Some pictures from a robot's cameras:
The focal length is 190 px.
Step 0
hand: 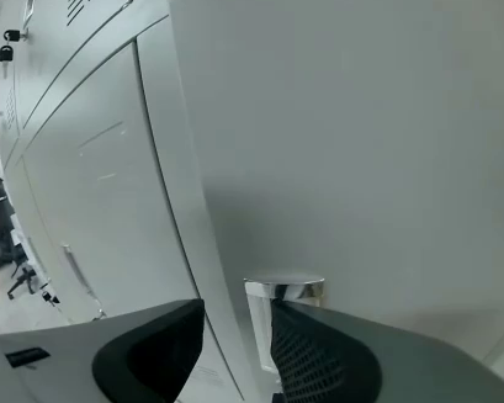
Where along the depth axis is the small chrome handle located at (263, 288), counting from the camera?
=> The camera is 11.1 cm from the small chrome handle located at (263, 288).
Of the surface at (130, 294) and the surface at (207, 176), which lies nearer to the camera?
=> Should be the surface at (207, 176).
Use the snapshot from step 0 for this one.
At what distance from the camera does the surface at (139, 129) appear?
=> Looks like 9.4 cm.
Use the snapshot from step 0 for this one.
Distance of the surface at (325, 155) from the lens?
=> It's roughly 8.1 cm from the lens.
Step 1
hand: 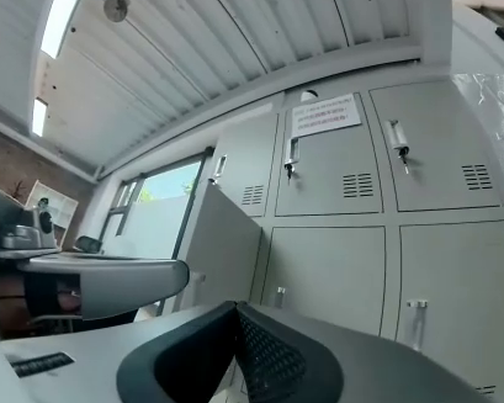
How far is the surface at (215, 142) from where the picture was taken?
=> Roughly 202.7 cm from the viewpoint.
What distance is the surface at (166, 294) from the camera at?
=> 11.0 cm from the camera.
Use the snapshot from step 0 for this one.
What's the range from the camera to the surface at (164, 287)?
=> It's 13.4 cm away.
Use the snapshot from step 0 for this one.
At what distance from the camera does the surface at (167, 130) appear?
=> Roughly 9.0 cm from the viewpoint.
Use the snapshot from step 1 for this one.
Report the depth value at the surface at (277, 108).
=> It's roughly 138.9 cm from the lens.
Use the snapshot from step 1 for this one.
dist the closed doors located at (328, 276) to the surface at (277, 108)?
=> ~136.2 cm
